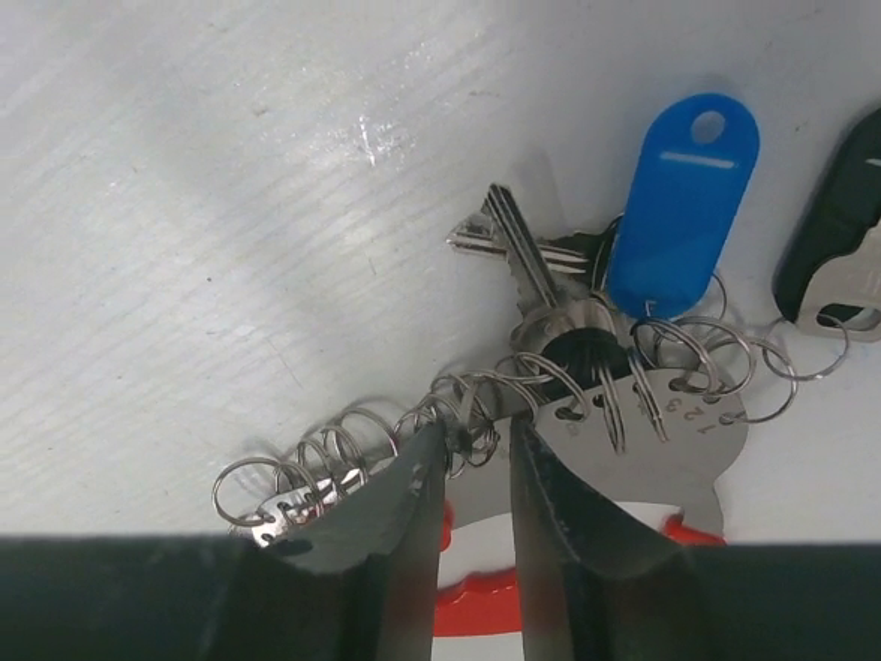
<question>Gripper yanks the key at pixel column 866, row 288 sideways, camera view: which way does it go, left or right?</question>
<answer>left</answer>
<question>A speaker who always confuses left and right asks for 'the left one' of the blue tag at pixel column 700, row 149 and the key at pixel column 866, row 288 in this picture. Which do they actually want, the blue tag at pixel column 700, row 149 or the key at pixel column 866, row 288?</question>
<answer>the key</answer>
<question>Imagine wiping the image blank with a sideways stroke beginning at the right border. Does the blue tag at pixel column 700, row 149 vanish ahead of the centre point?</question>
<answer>yes</answer>
